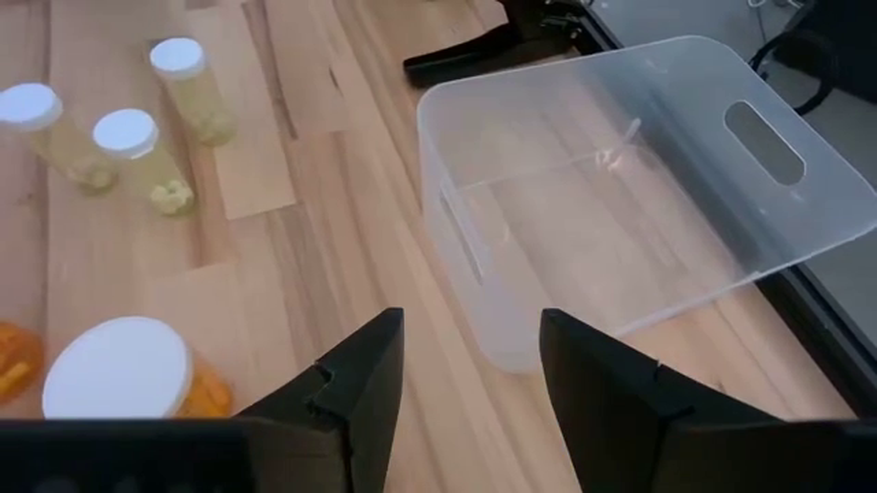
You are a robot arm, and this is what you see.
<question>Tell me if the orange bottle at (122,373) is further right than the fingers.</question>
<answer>No.</answer>
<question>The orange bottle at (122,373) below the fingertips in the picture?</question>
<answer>Yes.</answer>
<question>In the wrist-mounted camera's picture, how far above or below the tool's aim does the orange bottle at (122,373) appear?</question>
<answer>Down by 0.039 meters.</answer>
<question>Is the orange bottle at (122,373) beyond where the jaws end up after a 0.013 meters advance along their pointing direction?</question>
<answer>Yes.</answer>
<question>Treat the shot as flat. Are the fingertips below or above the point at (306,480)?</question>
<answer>Above.</answer>
